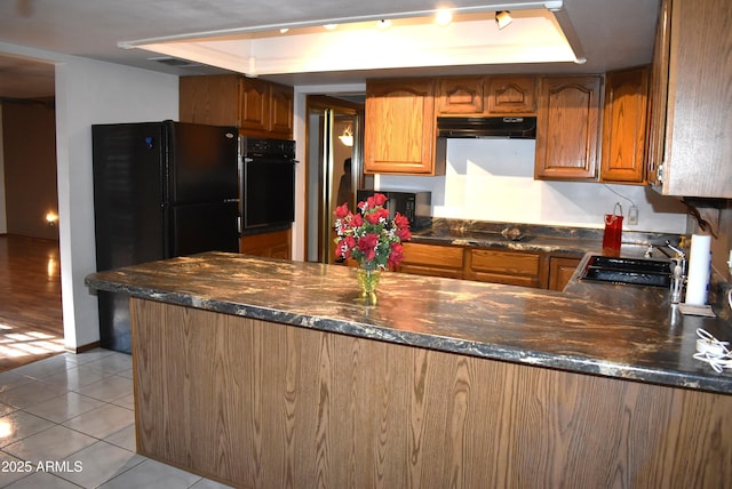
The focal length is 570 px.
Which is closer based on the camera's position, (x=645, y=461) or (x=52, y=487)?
(x=645, y=461)

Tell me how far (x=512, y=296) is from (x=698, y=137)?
3.09 ft

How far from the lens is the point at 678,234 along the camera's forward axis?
169 inches

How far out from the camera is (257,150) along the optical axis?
4.87 m

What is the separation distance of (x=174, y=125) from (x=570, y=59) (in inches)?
108

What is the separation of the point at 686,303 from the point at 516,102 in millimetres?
2286

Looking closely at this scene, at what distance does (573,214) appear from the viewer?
459 centimetres

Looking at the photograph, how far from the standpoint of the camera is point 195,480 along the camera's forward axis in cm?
262

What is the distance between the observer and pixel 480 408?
2049mm

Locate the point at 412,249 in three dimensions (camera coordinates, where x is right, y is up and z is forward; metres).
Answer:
(0.37, -0.04, 4.57)

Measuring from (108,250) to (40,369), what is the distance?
97cm

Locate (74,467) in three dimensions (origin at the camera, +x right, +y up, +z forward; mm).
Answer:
(-1397, -1073, 2730)

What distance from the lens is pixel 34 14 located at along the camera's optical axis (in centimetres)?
302

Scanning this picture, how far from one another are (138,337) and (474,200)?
3045 mm

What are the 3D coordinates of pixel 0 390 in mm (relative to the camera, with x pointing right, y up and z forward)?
(-2317, -925, 3607)

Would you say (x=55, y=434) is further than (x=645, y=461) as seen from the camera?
Yes

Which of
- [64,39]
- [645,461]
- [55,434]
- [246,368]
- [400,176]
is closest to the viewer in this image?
[645,461]

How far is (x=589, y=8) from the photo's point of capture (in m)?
2.54

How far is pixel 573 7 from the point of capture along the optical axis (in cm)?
252

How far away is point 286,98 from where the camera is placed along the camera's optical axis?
5242mm

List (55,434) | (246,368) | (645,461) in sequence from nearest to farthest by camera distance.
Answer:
(645,461)
(246,368)
(55,434)

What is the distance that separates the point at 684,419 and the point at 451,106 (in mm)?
3143
